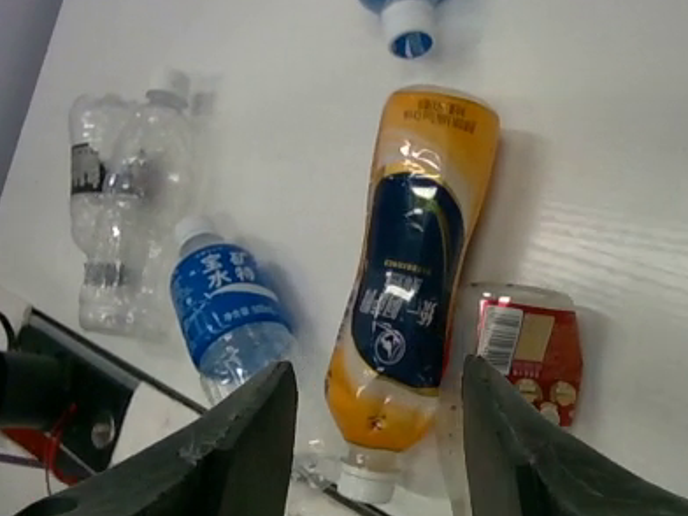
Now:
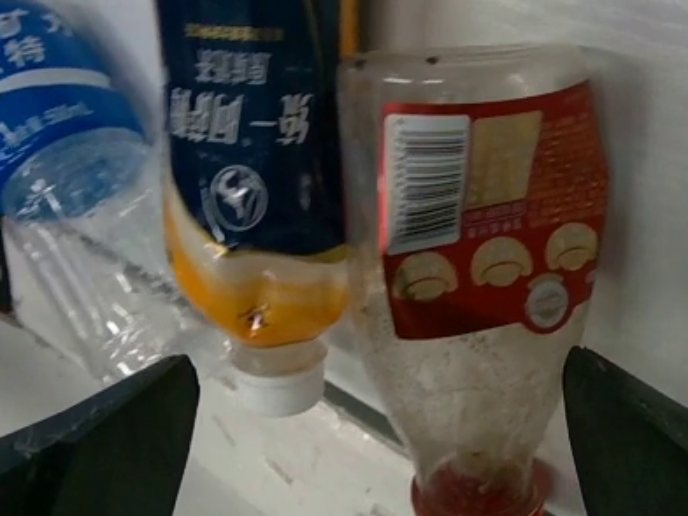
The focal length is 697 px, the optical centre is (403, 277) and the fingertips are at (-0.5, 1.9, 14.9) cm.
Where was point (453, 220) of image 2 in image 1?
[507, 362]
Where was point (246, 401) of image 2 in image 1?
[344, 487]
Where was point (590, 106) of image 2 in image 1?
[576, 323]
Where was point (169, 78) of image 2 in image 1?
[365, 283]
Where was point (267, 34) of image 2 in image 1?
[424, 270]
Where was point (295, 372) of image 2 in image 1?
[383, 472]
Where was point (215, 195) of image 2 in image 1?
[378, 343]
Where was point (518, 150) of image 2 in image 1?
[542, 335]
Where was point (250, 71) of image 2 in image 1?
[412, 285]
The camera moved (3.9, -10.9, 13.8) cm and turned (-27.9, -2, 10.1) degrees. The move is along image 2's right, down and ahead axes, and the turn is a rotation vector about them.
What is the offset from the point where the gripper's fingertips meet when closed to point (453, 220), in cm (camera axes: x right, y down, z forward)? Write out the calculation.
Same point in image 1: (507, 362)
Lens distortion: small
Without the rotation = (507, 362) rotated by (27.9, 2, -10.1) degrees = (523, -13)
Shift in y = -13 - 220 = -233 px
Pixels from centre = -13 - 277 = -290 px
Depth = (focal length * move down - pixels from centre * move ahead) / shift = (697 * (-10.9) - (-290) * 13.8) / (-233) = (-7597.3 - (-4002)) / (-233) = -3595.3 / (-233) = 15.4 cm
Right of the camera = (x - centre x) * depth / focal length = (453 - 403) * 15.4 / 697 = 1.1 cm
Down from the camera = (y - centre y) * depth / focal length = (220 - 277) * 15.4 / 697 = -1.3 cm
Offset = (right, down, depth) - fingertips = (1.1, -1.3, 15.4) - (-0.5, 1.9, 14.9) = (1.6, -3.2, 0.5) cm
Is that point where the fingertips would close? no
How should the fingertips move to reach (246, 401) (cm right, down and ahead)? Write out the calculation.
Same point in image 1: (344, 487)
Lens distortion: small
Without the rotation = (344, 487) rotated by (27.9, 2, -10.1) degrees = (377, 146)
Shift in y = 146 - 401 = -255 px
Pixels from centre = 146 - 277 = -131 px
Depth = (focal length * move down - pixels from centre * move ahead) / shift = (697 * (-10.9) - (-131) * 13.8) / (-255) = (-7597.3 - (-1807.8)) / (-255) = -5789.5 / (-255) = 22.7 cm
Right of the camera = (x - centre x) * depth / focal length = (246 - 403) * 22.7 / 697 = -5.1 cm
Down from the camera = (y - centre y) * depth / focal length = (401 - 277) * 22.7 / 697 = 4.0 cm
Offset = (right, down, depth) - fingertips = (-5.1, 4.0, 22.7) - (-0.5, 1.9, 14.9) = (-4.6, 2.1, 7.8) cm
Is that point where the fingertips would close? no
